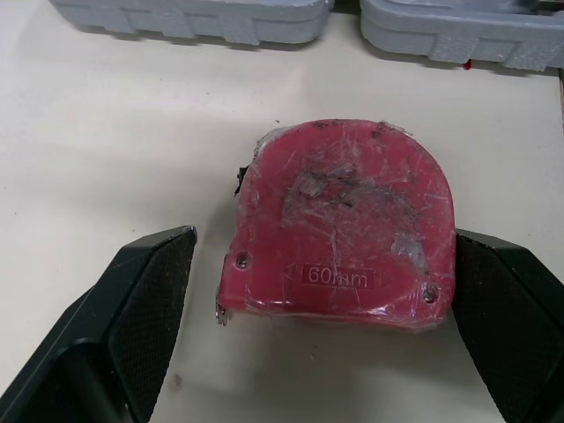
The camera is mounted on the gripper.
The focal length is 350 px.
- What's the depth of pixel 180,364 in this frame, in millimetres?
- 89 mm
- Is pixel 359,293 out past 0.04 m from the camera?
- yes
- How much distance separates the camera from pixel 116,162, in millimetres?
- 117 mm
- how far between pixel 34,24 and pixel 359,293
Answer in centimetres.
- 16.9 cm
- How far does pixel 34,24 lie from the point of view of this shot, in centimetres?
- 14.4 cm
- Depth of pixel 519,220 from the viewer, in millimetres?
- 100 mm
